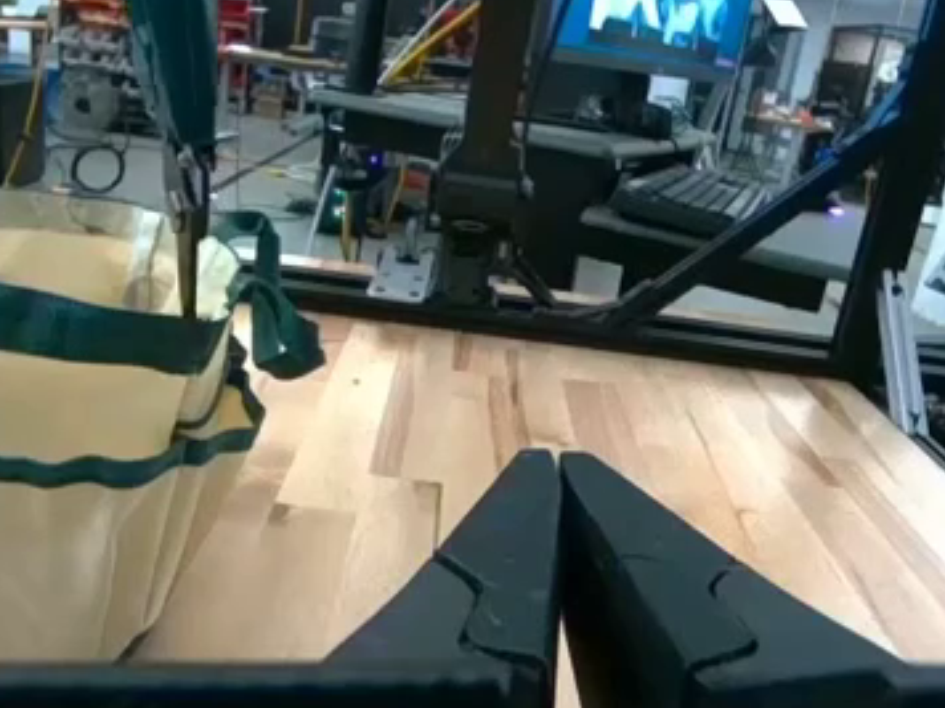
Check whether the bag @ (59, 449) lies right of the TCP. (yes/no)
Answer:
No.
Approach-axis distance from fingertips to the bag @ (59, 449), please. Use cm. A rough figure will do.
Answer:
17 centimetres.
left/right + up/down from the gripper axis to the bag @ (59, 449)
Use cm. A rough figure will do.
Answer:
16 centimetres to the left, 8 centimetres down.
